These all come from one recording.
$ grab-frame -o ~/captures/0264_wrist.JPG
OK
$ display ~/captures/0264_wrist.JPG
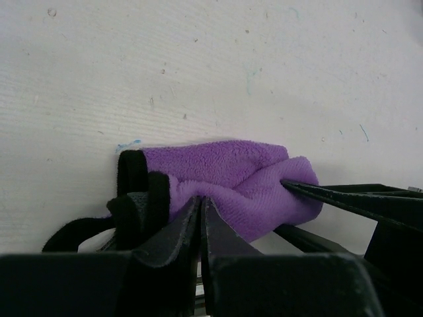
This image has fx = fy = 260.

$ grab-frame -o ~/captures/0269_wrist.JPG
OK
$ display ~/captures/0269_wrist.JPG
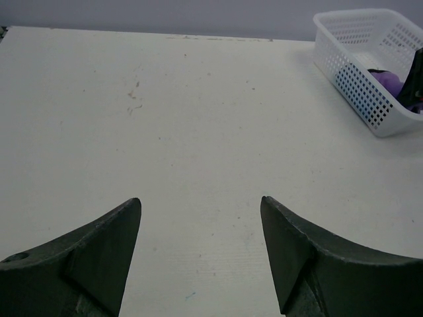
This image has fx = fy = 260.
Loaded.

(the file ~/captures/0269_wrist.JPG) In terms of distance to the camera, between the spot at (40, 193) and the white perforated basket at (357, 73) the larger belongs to the white perforated basket at (357, 73).
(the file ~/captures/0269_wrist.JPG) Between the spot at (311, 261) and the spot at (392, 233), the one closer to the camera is the spot at (311, 261).
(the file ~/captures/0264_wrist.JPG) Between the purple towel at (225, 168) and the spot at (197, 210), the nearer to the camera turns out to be the spot at (197, 210).
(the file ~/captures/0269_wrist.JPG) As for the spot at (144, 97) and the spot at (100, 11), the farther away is the spot at (100, 11).
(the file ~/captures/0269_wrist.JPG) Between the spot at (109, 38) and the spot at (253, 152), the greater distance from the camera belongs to the spot at (109, 38).
